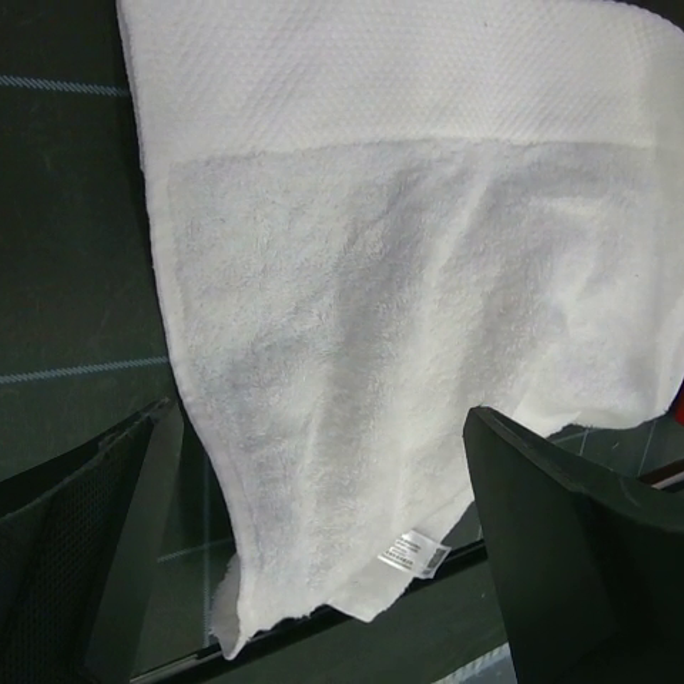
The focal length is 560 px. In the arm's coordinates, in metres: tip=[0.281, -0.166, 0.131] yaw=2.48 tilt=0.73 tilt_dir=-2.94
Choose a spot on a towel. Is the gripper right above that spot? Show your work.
Towel: at (429, 210)
Where the gripper would land: (187, 308)
Gap right in the image ≈ 0.115 m
Gap up in the image ≈ 0.038 m
Image right, in the arm's axes = (cos(yaw), sin(yaw)) = (cos(2.48), sin(2.48)) = (-0.789, 0.614)
Image up, in the arm's axes = (-sin(yaw), cos(yaw)) = (-0.614, -0.789)
Move = gap right × image right + gap up × image up = 0.115 × (-0.789, 0.614) + 0.038 × (-0.614, -0.789) = (-0.114, 0.041) m
Target = tip + move = (0.281, -0.166) + (-0.114, 0.041) = (0.167, -0.125) m
Length of the move = √((-0.114)² + 0.041²) = 0.121 m
Lined up (within 0.02 m)? 0.121 ≥ 0.02, so no
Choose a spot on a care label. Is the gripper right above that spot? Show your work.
Care label: at (413, 555)
Where the gripper would land: (187, 308)
Gap right in the image ≈ 0.125 m
Gap up in the image ≈ -0.177 m
Image right, in the arm's axes = (cos(yaw), sin(yaw)) = (cos(2.48), sin(2.48)) = (-0.789, 0.614)
Image up, in the arm's axes = (-sin(yaw), cos(yaw)) = (-0.614, -0.789)
Move = gap right × image right + gap up × image up = 0.125 × (-0.789, 0.614) + (-0.177) × (-0.614, -0.789) = (0.010, 0.216) m
Target = tip + move = (0.281, -0.166) + (0.010, 0.216) = (0.291, 0.050) m
Length of the move = √(0.010² + 0.216²) = 0.216 m
Lined up (within 0.02 m)? 0.216 ≥ 0.02, so no
